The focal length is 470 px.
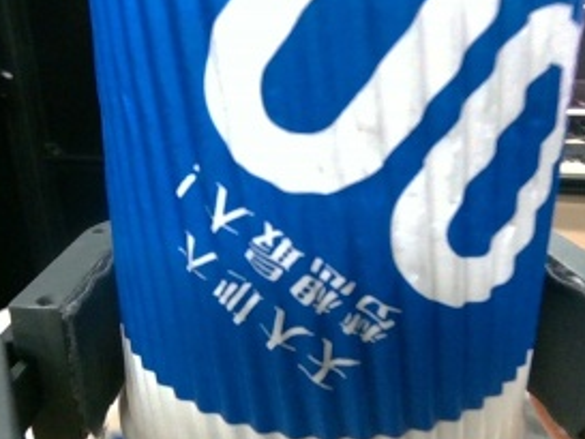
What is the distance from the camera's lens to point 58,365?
2.51 inches

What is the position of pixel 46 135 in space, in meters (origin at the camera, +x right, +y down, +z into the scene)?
(-0.681, -0.231, 1.256)

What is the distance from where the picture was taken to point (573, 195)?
133.1 centimetres

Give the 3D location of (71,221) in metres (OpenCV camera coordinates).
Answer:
(-0.646, 0.006, 1.336)

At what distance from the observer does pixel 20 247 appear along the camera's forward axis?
4.318 ft

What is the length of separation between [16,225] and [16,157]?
0.658 feet

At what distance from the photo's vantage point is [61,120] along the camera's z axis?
125.2 cm

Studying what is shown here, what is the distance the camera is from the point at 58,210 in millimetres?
1318

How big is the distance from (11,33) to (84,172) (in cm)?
38.5

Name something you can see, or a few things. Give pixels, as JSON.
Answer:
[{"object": "cup", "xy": [337, 208]}]

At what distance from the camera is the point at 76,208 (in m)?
1.323

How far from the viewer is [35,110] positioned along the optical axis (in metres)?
1.206

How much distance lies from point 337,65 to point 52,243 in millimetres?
1441

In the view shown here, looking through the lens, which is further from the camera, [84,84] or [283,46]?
[84,84]

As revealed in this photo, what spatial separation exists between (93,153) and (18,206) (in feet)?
0.866

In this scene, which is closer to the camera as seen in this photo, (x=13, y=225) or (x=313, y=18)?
(x=313, y=18)

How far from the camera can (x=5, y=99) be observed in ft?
3.743
